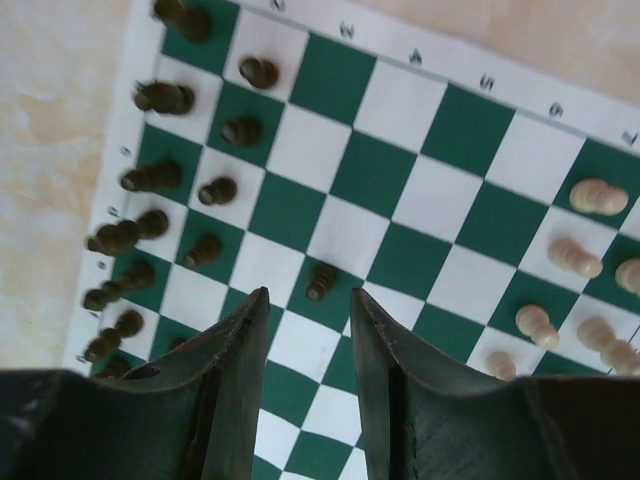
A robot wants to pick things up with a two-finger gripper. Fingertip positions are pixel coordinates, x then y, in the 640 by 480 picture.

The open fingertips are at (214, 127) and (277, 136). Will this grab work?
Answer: Yes

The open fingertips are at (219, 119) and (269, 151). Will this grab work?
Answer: Yes

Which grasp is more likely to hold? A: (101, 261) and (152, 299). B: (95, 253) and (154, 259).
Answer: A

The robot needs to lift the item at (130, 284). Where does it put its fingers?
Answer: [[102, 260], [150, 301]]

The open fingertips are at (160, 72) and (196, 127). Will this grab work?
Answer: Yes

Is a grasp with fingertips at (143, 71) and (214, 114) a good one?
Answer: Yes

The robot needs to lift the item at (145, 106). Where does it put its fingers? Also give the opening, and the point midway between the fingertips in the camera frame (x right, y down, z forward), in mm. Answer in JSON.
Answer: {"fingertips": [[157, 74], [194, 130]], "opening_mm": 33, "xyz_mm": [-76, -74, 205]}

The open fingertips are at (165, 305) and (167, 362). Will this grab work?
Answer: No

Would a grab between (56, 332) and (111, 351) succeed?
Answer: No

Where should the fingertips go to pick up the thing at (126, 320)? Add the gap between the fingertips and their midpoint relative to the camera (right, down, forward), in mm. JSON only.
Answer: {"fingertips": [[96, 318], [153, 336]], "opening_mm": 39, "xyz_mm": [-121, 52, 241]}

